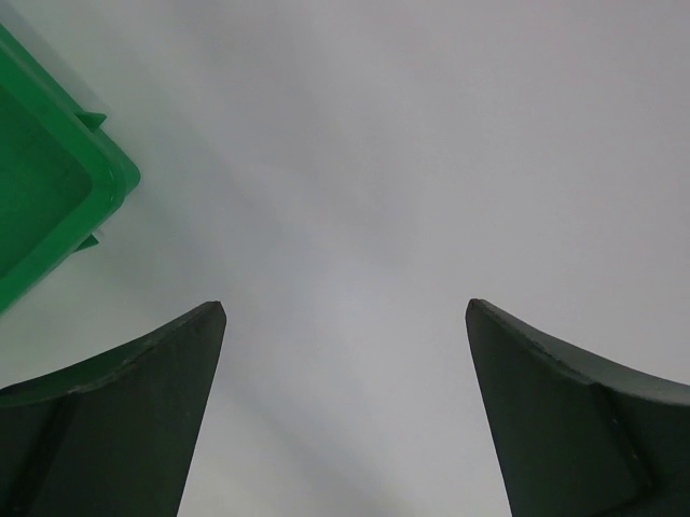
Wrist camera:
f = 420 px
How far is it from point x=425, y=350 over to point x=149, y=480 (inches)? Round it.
About 9 in

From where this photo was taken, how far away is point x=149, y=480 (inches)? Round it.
About 4 in

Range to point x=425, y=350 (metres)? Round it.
About 0.29 m

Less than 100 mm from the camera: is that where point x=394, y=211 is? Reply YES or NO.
NO

